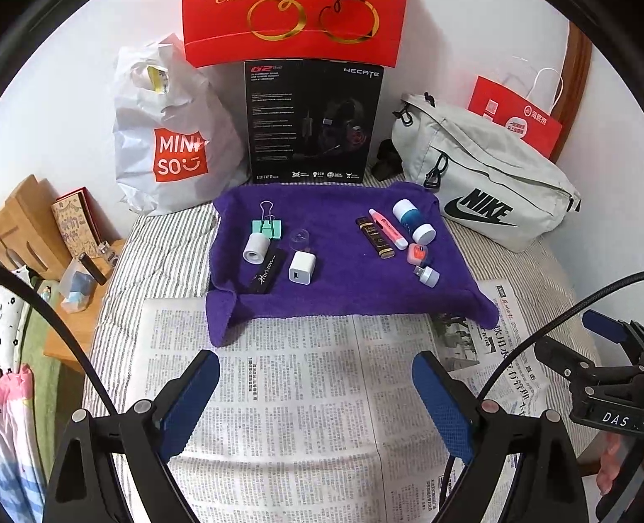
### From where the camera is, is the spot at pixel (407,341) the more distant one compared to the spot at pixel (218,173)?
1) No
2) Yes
1

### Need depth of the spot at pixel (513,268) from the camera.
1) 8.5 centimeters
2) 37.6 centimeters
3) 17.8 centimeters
2

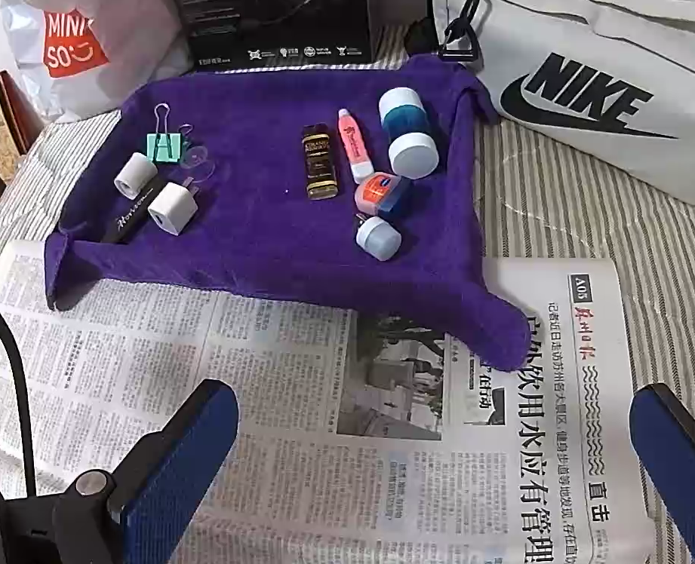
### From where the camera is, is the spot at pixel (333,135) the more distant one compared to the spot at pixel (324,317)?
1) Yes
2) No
1

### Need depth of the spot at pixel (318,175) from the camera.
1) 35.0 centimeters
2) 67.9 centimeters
1

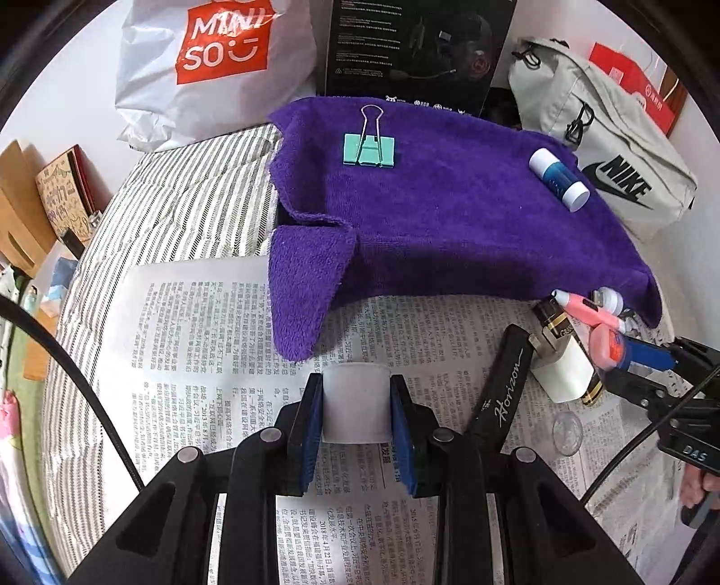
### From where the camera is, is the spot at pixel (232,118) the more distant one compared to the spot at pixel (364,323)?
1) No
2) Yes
2

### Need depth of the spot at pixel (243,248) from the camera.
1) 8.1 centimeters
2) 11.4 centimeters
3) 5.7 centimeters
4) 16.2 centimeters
4

